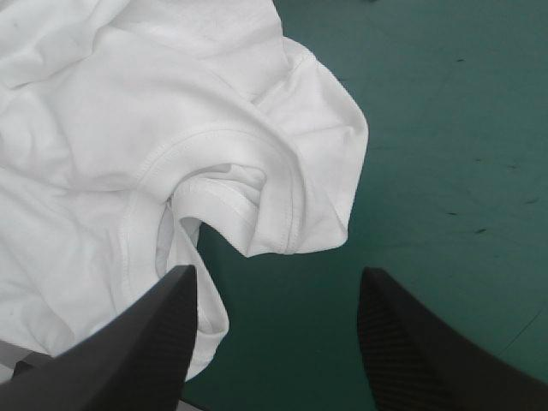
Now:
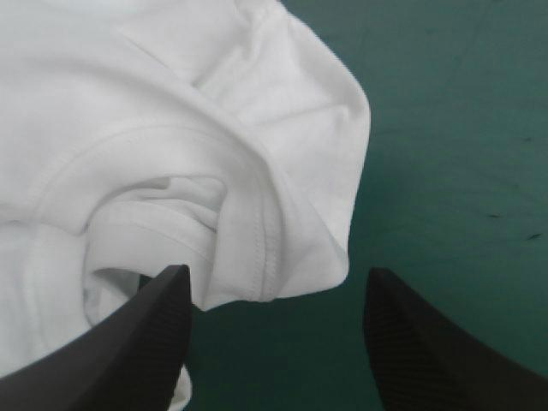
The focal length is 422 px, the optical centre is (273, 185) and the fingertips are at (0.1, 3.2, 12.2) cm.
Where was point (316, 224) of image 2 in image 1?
[327, 202]
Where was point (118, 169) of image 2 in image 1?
[197, 156]
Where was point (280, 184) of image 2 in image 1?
[305, 172]
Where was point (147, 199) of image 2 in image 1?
[214, 178]
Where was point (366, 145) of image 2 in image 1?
[364, 153]
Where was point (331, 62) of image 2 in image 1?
[344, 96]
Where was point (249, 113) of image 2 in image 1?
[287, 125]
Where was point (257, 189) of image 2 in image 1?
[289, 176]
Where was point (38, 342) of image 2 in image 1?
[125, 279]
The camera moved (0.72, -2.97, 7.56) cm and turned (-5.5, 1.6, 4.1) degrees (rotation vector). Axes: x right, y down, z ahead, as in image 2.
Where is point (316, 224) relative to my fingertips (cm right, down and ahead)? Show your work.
Match in image 1: (327, 202)
Lens distortion: small
Corrected for the turn = (327, 202) rotated by (5.5, -1.6, -4.1) degrees = (315, 158)
Shift in y = 158 - 224 = -66 px
Pixels from centre = 158 - 185 = -27 px
Depth = (focal length · move down - pixels from centre · move ahead) / shift = (422 · (-2.97) - (-27) · 7.56) / (-66) = (-1253.34 - (-204.12)) / (-66) = -1049.22 / (-66) = 15.9 cm
Right of the camera = (x - centre x) · depth / focal length = (316 - 273) · 15.9 / 422 = 1.6 cm
Down from the camera = (y - centre y) · depth / focal length = (224 - 185) · 15.9 / 422 = 1.5 cm
From the fingertips = (right, down, depth) - fingertips = (1.6, 1.5, 15.9) - (0.1, 3.2, 12.2) = (1.5, -1.7, 3.7) cm
Between the fingers? no
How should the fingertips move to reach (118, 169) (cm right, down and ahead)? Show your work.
Match in image 1: (197, 156)
Lens distortion: small
Corrected for the turn = (197, 156) rotated by (5.5, -1.6, -4.1) degrees = (181, 121)
Shift in x = 181 - 118 = 63 px
Pixels from centre = 181 - 273 = -92 px
Depth = (focal length · move right - pixels from centre · move ahead) / shift = (422 · 0.72 - (-92) · 7.56) / 63 = (303.84 - (-695.52)) / 63 = 999.36 / 63 = 15.9 cm
Right of the camera = (x - centre x) · depth / focal length = (118 - 273) · 15.9 / 422 = -5.8 cm
Down from the camera = (y - centre y) · depth / focal length = (169 - 185) · 15.9 / 422 = -0.6 cm
From the fingertips = (right, down, depth) - fingertips = (-5.8, -0.6, 15.9) - (0.1, 3.2, 12.2) = (-5.9, -3.8, 3.7) cm
Between the fingers? no
